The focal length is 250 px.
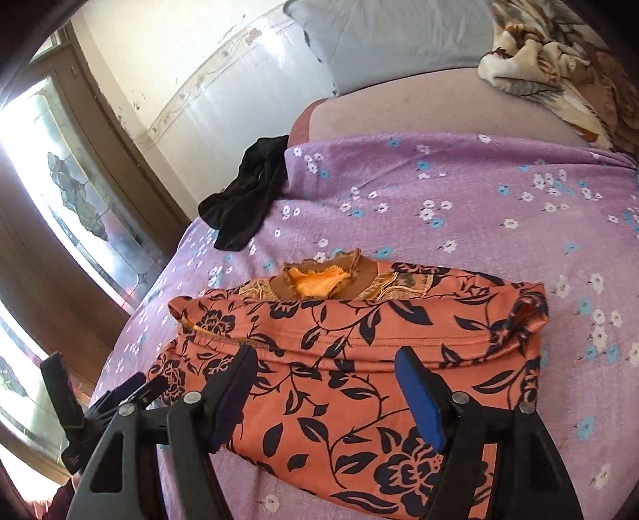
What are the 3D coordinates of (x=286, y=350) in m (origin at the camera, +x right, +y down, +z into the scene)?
(-0.037, 0.068, 0.237)

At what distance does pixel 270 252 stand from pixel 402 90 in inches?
17.02

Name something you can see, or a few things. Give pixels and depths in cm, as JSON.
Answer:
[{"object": "collar", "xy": [320, 280], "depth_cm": 32.9}]

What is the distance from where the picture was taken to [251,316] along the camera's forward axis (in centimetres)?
27.4

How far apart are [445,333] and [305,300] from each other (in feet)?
0.485

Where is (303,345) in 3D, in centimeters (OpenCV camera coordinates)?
(-1.9, 6.1, 23.0)

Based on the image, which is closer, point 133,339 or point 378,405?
point 378,405

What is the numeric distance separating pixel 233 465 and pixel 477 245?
382 mm

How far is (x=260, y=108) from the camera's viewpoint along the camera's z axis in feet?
2.254

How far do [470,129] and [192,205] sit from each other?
1.300 metres

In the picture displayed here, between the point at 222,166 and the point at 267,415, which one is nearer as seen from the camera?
the point at 267,415

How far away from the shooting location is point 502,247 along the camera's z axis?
240mm

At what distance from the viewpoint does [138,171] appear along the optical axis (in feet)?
2.858

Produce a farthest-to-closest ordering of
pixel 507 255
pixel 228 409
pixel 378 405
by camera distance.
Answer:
pixel 507 255
pixel 378 405
pixel 228 409

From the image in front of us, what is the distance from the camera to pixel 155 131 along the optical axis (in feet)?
2.762

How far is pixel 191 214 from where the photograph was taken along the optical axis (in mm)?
1162

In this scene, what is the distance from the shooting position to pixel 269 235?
510 millimetres

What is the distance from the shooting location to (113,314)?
31.05 inches
